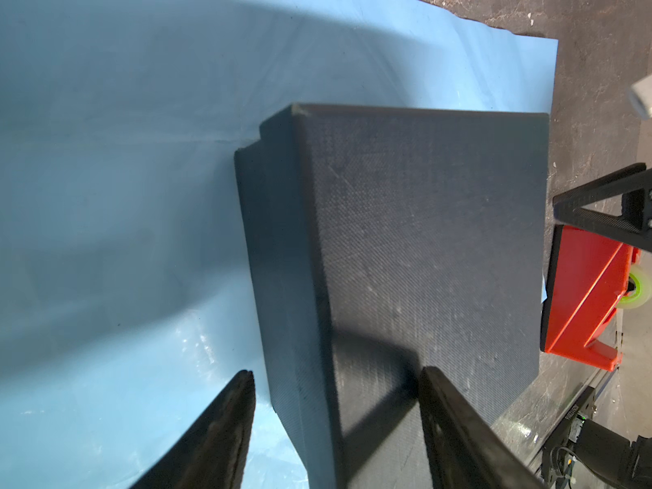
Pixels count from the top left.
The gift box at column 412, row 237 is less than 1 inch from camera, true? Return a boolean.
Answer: False
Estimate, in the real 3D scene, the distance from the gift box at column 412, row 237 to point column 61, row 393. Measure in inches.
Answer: 5.3
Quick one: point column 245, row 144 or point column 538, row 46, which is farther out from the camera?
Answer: point column 538, row 46
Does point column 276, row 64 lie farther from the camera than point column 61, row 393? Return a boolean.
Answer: True
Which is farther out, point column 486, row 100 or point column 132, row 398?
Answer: point column 486, row 100
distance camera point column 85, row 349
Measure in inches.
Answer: 4.2
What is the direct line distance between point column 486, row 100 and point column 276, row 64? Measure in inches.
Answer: 7.0
